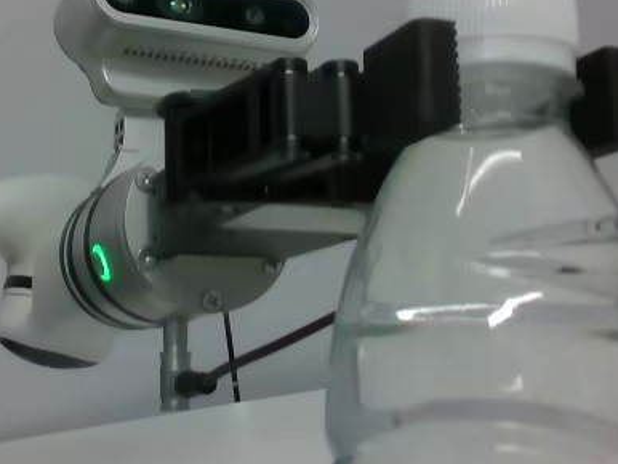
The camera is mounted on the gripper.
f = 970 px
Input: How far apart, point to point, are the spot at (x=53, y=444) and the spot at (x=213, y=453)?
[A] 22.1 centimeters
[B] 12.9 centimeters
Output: [B]
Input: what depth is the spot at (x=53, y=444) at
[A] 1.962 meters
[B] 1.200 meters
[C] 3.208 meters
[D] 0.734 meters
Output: [D]
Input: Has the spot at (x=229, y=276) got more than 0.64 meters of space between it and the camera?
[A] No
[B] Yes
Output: [A]
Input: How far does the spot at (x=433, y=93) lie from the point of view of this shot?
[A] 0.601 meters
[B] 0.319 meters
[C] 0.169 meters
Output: [C]
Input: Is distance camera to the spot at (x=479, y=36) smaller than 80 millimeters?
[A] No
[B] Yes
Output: [A]
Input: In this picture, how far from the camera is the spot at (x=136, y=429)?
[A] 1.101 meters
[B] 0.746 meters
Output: [B]
